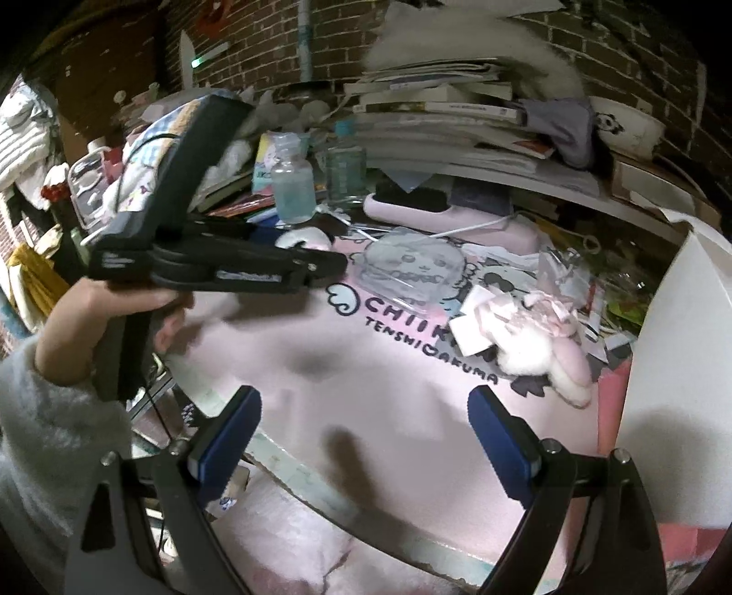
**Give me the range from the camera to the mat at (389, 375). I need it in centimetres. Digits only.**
17.7

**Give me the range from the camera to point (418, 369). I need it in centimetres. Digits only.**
17.8

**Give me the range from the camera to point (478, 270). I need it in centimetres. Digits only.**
24.8

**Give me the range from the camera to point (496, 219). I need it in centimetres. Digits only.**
25.0

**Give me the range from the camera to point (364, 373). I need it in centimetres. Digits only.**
17.8

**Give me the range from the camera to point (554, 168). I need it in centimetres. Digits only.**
23.2

